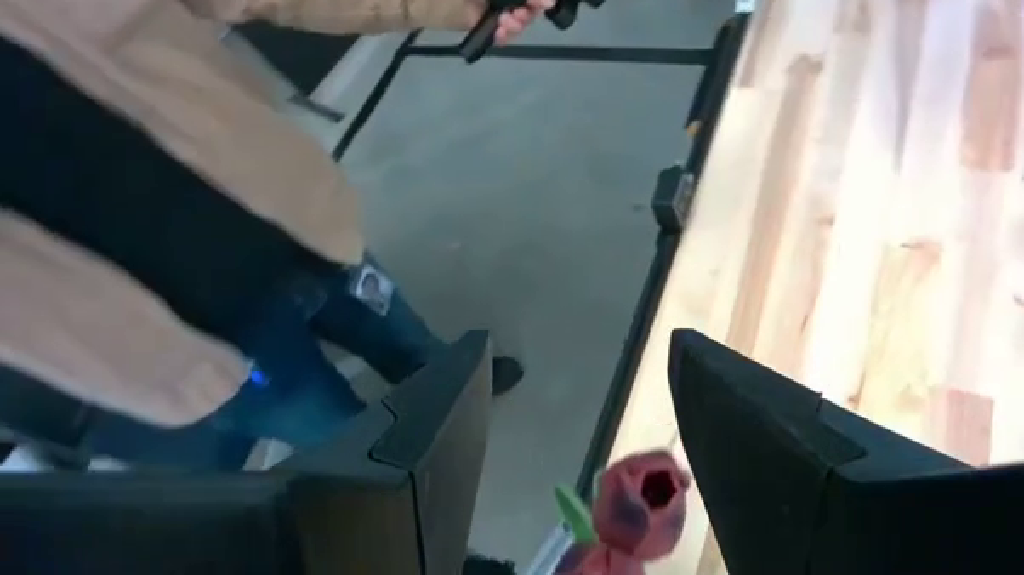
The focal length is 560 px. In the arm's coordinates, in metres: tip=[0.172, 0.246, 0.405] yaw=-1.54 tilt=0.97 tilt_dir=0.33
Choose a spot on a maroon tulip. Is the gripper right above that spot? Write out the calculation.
Maroon tulip: pixel (643, 482)
Spot straight below the gripper: (762, 542)
Gap right in the picture: about -0.017 m
Gap up in the picture: about -0.005 m (measured in the arm's xy plane; from this camera angle, the point appears above the landing spot)
Picture right, in the arm's axes = (cos(yaw), sin(yaw)) = (cos(-1.54), sin(-1.54)) = (0.031, -1.000)
Picture up, in the arm's axes = (-sin(yaw), cos(yaw)) = (1.000, 0.031)
Move = gap right * picture right + gap up * picture up = -0.017 * (0.031, -1.000) + (-0.005) * (1.000, 0.031) = (-0.006, 0.017) m
New position = tip + move = (0.172, 0.246) + (-0.006, 0.017) = (0.166, 0.263) m
Distance to move = sqrt((-0.006)^2 + 0.017^2) = 0.018 m
Lined up (within 0.02 m)? 0.018 < 0.02, so yes
